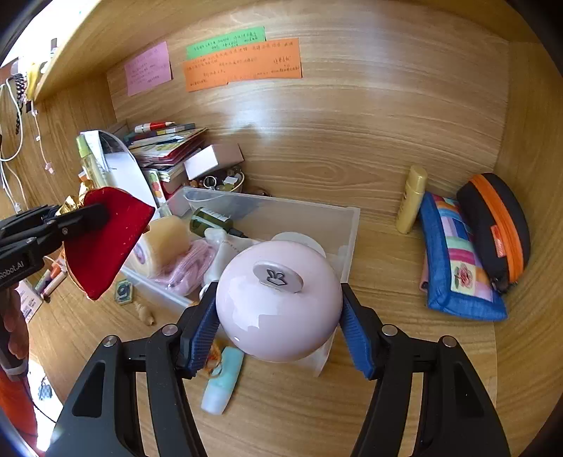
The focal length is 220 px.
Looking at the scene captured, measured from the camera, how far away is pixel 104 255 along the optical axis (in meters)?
0.11

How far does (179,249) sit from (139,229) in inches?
4.42

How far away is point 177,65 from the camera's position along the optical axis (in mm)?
269

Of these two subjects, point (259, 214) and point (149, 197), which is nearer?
point (259, 214)

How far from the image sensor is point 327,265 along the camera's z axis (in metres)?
0.10

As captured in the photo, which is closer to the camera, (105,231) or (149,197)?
(105,231)

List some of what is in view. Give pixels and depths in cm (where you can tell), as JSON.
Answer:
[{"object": "yellow tube", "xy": [412, 200], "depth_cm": 25.5}, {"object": "cream roll", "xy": [164, 239], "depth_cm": 21.2}, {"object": "light-blue tube", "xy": [223, 380], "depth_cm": 16.1}, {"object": "small shell", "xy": [146, 313], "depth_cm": 21.7}, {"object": "blue pouch", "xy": [457, 264], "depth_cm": 16.8}, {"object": "black-orange case", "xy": [496, 229]}]

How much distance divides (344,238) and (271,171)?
0.601 feet

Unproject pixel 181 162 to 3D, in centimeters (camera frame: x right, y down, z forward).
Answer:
(-16.1, -11.9, 32.5)

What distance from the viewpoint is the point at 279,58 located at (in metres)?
0.23

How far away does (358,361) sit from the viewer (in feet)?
0.23

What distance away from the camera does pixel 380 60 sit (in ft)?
0.63

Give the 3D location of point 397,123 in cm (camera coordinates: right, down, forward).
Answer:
(16.6, -15.3, 24.1)

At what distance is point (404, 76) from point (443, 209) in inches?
7.31

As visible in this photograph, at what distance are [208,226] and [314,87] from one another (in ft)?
0.80

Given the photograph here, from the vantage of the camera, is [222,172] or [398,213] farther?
[222,172]

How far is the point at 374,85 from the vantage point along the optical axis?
0.22 metres

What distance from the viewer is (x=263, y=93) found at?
0.28 meters
